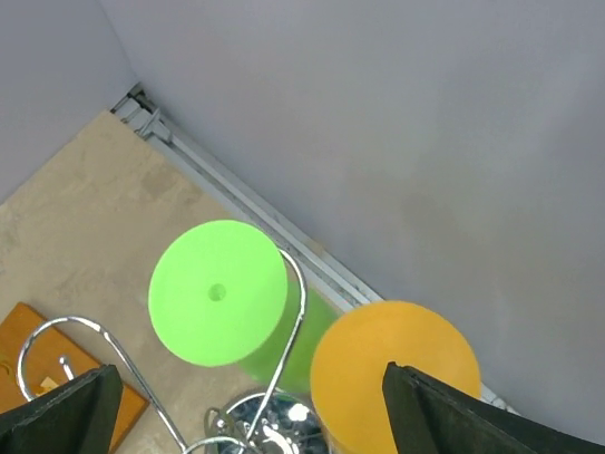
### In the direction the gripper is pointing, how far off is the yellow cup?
about 2.1 inches

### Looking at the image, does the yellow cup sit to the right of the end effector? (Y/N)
Y

